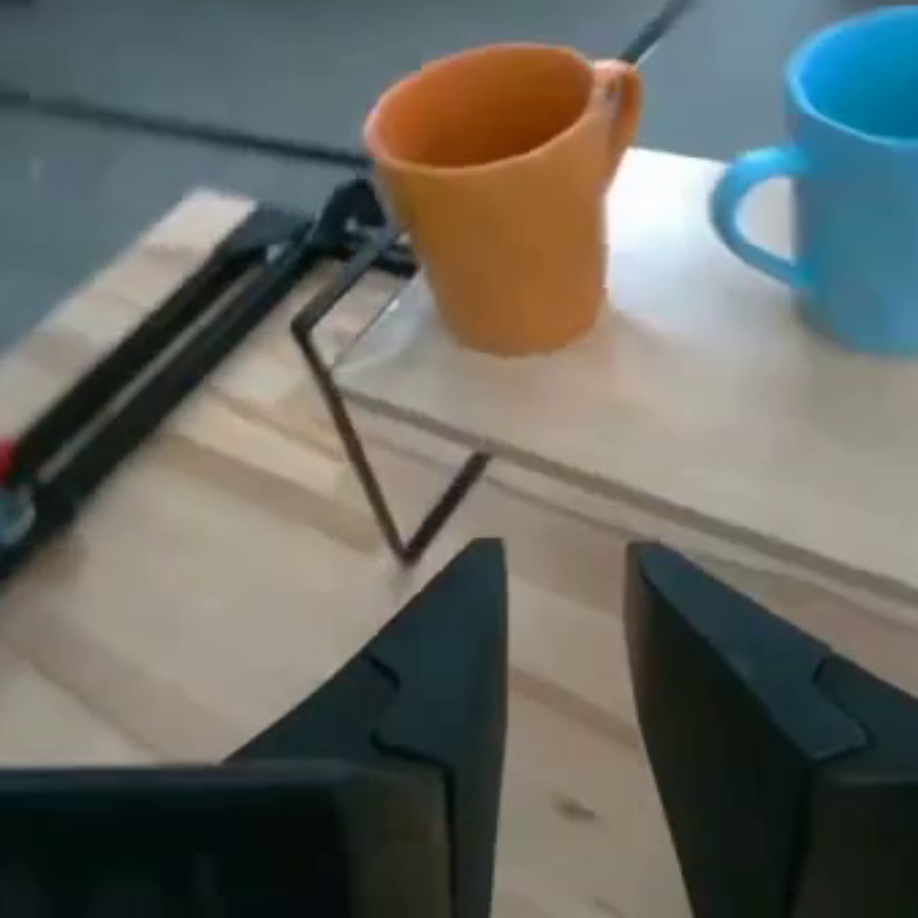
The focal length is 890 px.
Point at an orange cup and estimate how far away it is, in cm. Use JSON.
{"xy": [503, 199], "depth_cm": 30.6}
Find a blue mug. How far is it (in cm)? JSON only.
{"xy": [916, 169], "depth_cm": 26.7}
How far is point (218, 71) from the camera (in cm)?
289.1
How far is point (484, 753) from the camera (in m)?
0.071
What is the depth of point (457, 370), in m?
0.372
